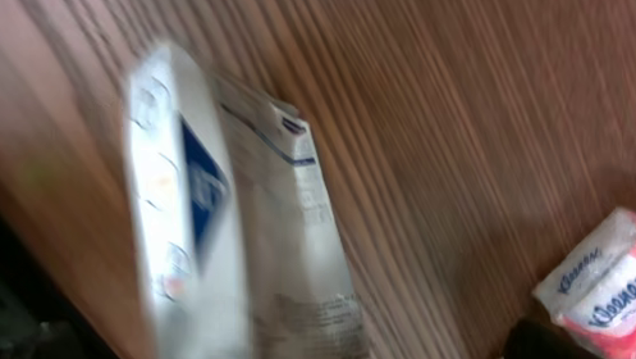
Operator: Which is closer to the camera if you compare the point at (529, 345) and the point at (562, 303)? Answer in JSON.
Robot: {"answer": "point at (529, 345)"}
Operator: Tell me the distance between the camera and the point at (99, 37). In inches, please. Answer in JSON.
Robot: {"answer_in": 7.5}
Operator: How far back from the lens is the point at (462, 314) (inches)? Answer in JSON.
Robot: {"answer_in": 8.6}
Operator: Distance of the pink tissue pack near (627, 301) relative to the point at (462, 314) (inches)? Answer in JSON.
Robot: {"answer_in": 2.8}
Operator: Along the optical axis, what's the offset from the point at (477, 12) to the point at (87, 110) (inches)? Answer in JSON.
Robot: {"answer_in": 1.6}
